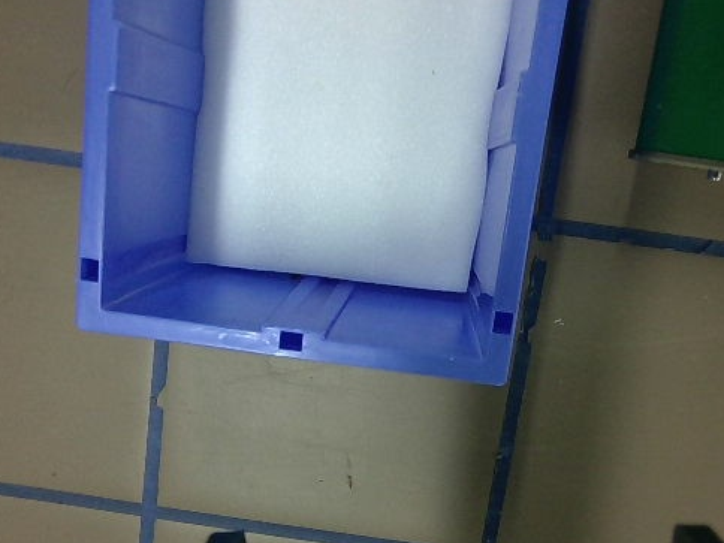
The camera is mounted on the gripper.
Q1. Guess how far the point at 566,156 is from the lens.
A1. around 0.425 metres

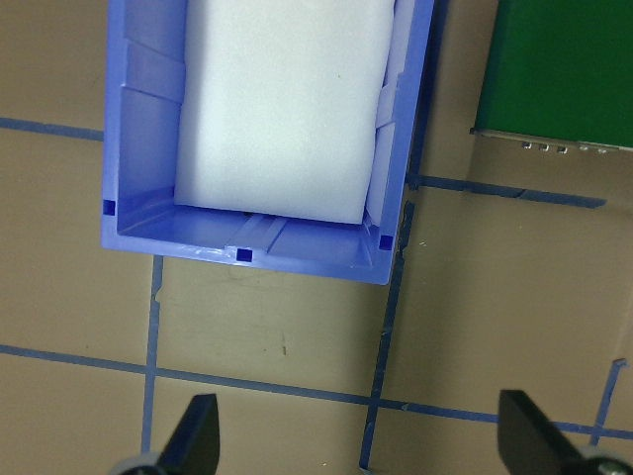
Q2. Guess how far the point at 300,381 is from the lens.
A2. around 0.482 metres

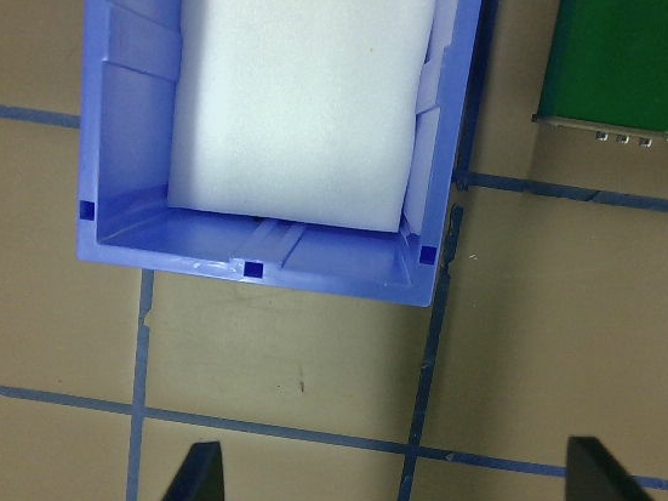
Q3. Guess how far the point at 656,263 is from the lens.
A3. around 0.434 metres

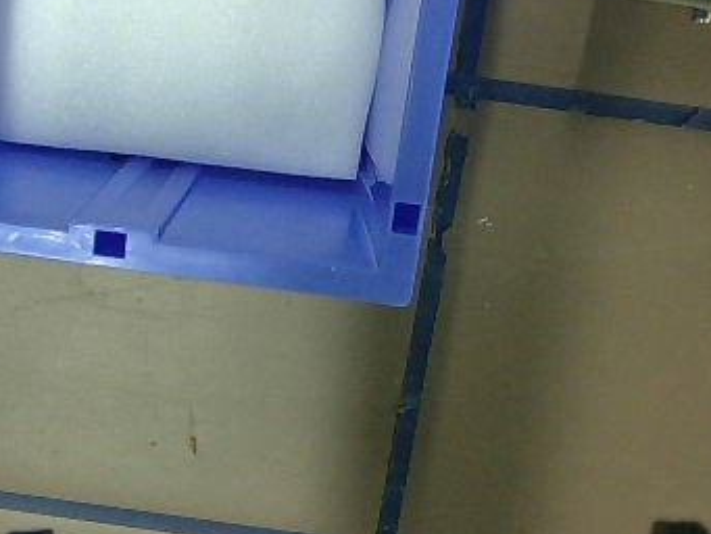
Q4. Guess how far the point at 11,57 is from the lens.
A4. around 0.394 metres

